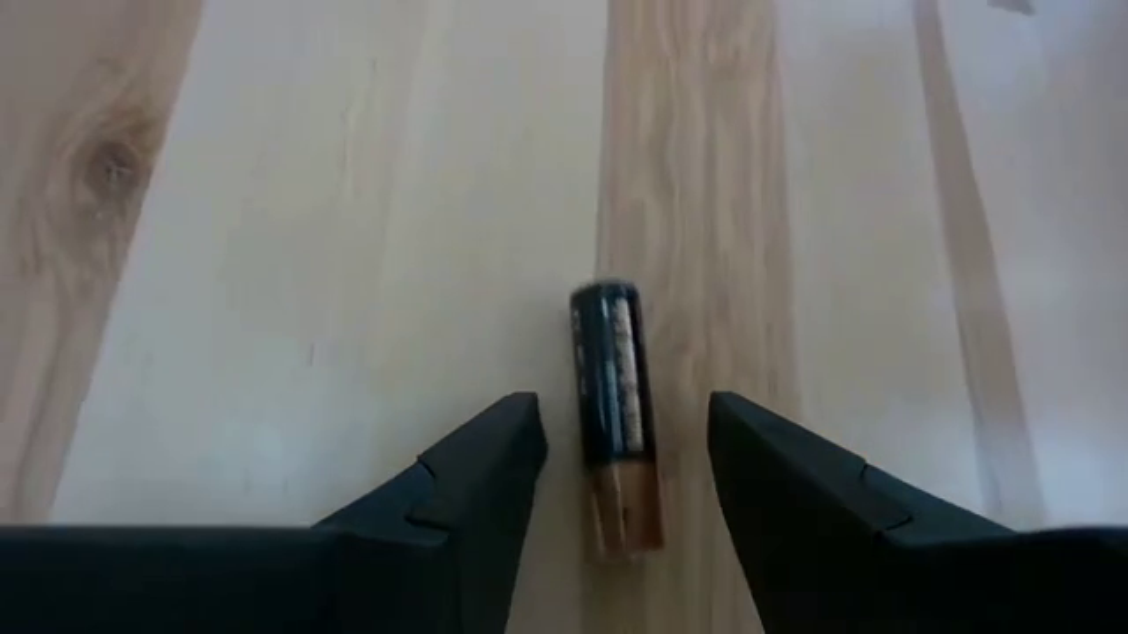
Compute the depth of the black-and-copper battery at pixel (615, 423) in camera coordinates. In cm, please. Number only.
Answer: 9.9
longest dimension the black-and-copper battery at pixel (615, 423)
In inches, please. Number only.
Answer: 1.9
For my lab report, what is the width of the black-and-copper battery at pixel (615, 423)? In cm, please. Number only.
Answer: 1.2
